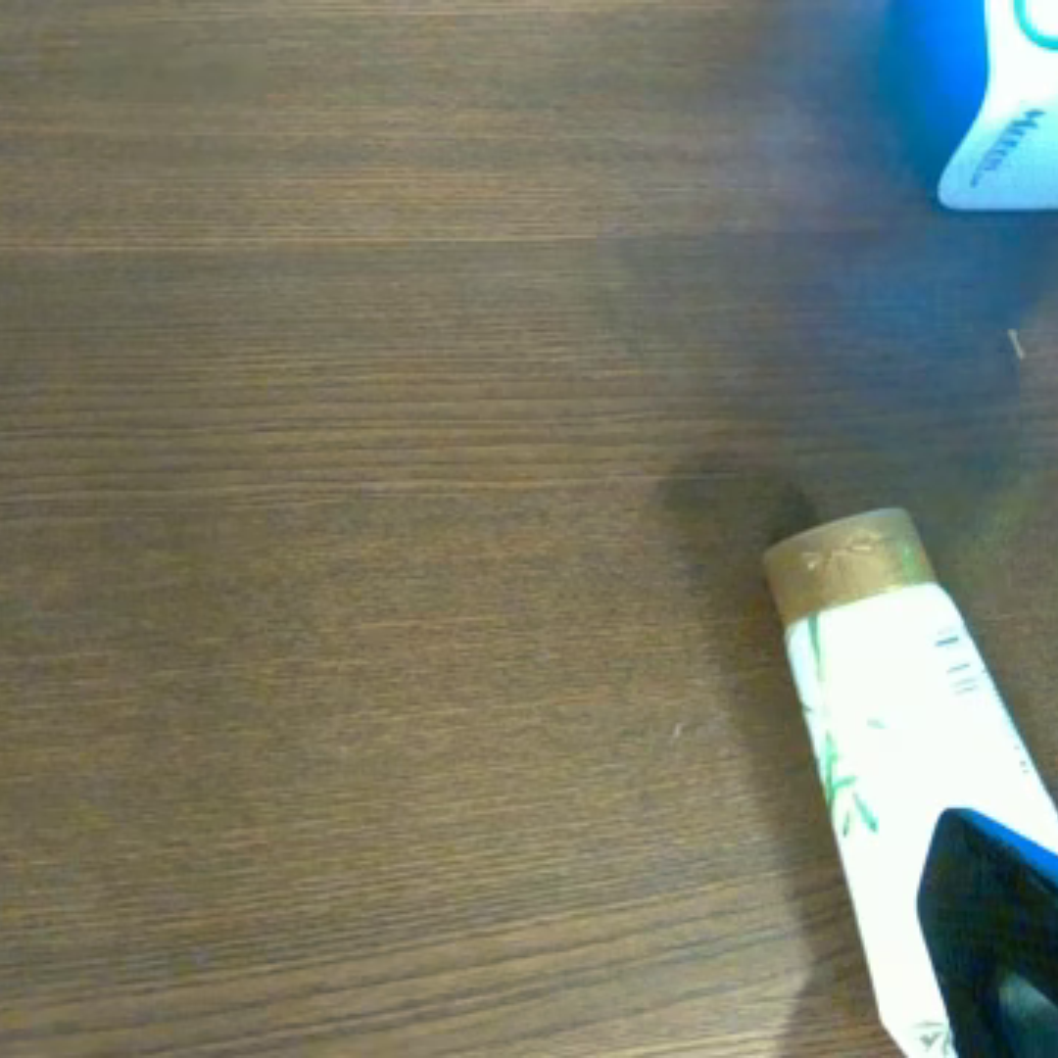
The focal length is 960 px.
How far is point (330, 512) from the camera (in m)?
0.328
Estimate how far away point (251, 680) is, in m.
0.305
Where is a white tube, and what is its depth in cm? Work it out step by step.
Location: (915, 739)
Opposite edges: (829, 804), (1025, 753)
Size in the image = √((1025 − 829)² + (804 − 753)²) = 203 px
Actual size ≈ 6.0 cm
Depth = focal length × actual size ÷ size in the image = 960 × 6.0 ÷ 203 = 28.4 cm
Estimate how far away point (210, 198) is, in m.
0.370
